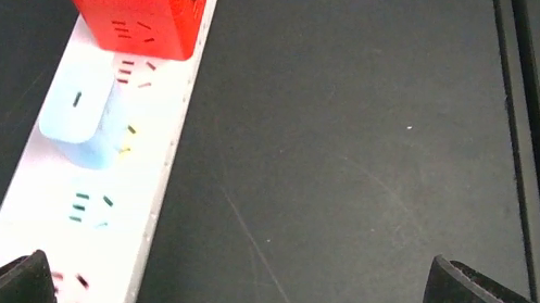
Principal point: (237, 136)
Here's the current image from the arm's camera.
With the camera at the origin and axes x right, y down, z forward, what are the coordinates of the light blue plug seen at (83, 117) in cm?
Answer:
(-7.1, -0.9, 19.5)
